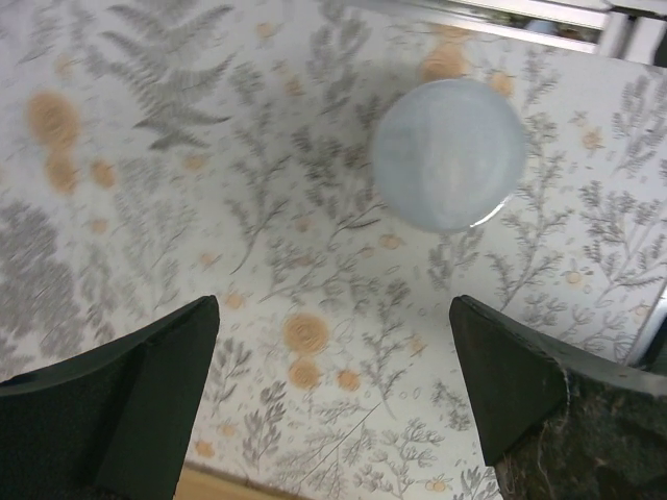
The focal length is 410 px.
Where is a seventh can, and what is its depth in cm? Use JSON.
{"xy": [447, 154], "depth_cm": 19.9}
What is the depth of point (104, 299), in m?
0.367
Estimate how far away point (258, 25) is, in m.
0.276
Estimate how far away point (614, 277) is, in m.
0.288
